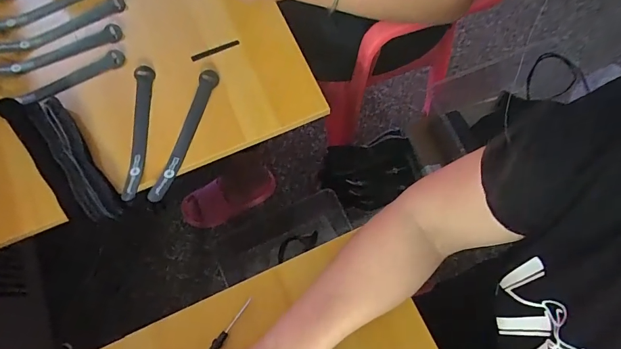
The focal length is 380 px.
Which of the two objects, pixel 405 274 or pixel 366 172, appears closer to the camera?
pixel 405 274

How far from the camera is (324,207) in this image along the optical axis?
38.57 inches

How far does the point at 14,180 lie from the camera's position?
50.6 cm

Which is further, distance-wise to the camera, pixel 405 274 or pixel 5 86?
pixel 5 86

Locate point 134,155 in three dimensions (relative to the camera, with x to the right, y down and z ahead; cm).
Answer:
(-23.4, -2.6, 50.7)

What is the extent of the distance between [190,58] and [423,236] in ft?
1.341

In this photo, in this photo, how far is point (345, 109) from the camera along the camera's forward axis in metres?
0.805

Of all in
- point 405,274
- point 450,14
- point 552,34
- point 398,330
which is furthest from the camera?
point 552,34

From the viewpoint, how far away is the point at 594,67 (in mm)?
1211

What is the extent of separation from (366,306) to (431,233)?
95mm

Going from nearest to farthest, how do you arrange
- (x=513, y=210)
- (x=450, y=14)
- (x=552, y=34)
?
(x=450, y=14) < (x=513, y=210) < (x=552, y=34)

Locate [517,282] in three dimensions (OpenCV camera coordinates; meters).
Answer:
(0.176, 0.092, 0.324)

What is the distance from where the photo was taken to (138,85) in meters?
0.533

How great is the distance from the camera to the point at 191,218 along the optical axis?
0.969 m

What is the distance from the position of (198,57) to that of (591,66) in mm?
1254

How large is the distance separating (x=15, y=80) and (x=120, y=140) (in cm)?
19.1

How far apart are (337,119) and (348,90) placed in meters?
0.082

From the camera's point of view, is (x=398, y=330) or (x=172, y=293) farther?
(x=172, y=293)

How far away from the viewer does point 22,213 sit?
1.608 feet

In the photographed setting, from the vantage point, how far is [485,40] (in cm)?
123.8

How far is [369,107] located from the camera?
112.6 centimetres

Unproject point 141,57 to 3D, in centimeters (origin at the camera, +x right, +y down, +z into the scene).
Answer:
(-24.5, -17.0, 55.1)

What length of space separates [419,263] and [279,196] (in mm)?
673
